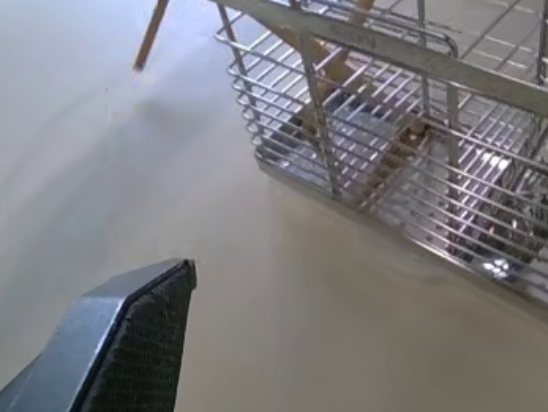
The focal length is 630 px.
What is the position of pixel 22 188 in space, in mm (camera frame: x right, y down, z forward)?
(-171, -12, 433)

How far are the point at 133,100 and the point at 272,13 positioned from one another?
0.757ft

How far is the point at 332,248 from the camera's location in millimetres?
346

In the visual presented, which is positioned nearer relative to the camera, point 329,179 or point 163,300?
point 163,300

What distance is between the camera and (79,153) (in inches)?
17.55

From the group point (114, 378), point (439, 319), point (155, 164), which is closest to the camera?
point (114, 378)

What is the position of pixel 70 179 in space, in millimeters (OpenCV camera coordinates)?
(-138, -18, 429)

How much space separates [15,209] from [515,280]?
31.7 cm

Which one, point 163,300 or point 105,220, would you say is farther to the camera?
point 105,220

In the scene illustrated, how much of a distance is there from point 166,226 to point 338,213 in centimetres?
10.5

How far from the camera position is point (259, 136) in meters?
0.378

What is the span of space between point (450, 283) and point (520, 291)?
0.035 meters

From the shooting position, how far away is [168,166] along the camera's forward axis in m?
0.418

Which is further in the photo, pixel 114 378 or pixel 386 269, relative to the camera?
pixel 386 269

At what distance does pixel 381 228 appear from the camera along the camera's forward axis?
1.134 feet

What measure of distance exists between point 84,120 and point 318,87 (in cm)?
23.6

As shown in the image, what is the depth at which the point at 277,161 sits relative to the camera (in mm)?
394

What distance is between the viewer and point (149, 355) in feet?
0.258

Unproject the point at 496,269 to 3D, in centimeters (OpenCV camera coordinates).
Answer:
(11.1, 3.2, 30.6)

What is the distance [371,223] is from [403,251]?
1.03 inches

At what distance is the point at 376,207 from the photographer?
357 mm

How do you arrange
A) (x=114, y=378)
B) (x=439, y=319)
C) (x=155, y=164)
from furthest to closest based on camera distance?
(x=155, y=164)
(x=439, y=319)
(x=114, y=378)

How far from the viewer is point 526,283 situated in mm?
296
